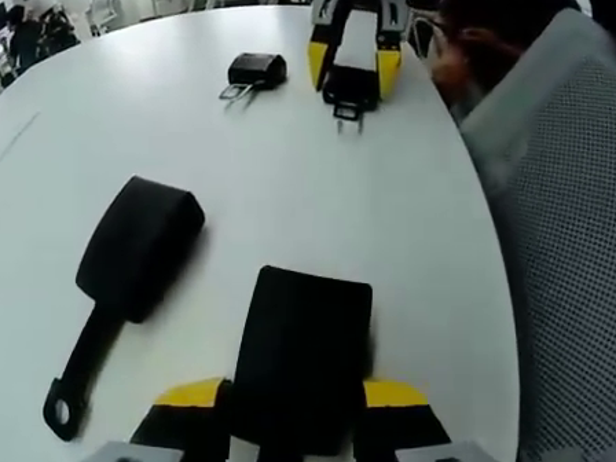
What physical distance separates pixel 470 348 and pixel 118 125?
339 millimetres

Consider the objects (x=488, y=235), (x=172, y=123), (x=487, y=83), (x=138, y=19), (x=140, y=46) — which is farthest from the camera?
(x=138, y=19)

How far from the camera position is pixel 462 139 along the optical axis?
9.20 inches

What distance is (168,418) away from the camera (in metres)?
0.068

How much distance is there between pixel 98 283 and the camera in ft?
0.386

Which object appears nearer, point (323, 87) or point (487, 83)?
point (323, 87)

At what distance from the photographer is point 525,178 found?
19.0cm

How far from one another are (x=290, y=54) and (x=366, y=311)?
333mm

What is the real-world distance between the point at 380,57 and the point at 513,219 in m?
0.183

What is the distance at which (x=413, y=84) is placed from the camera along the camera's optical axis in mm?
286

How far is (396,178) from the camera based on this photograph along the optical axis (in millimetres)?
197

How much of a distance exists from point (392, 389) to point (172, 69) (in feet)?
1.286

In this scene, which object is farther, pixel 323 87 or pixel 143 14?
pixel 143 14

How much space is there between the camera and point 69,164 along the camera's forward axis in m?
0.202

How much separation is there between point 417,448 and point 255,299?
77 millimetres

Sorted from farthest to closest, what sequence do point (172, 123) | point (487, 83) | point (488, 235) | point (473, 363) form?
point (487, 83) > point (172, 123) > point (488, 235) > point (473, 363)

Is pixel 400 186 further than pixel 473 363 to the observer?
Yes

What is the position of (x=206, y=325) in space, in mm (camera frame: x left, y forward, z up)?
(50, 135, -47)

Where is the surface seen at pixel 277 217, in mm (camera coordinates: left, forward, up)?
(18, 173, 8)

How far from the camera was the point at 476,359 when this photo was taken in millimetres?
128

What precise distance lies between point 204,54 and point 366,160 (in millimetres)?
287

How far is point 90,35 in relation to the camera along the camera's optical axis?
7.356 feet

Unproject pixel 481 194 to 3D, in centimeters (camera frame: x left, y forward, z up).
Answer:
(-13.4, 19.5, 2.8)
